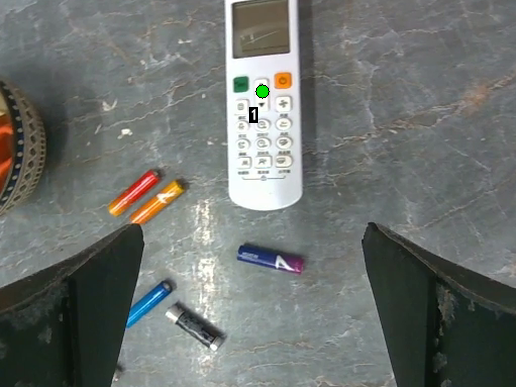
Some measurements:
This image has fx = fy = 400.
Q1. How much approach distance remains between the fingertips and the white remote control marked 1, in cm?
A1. 11.4

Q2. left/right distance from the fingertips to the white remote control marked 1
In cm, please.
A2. right: 0.7

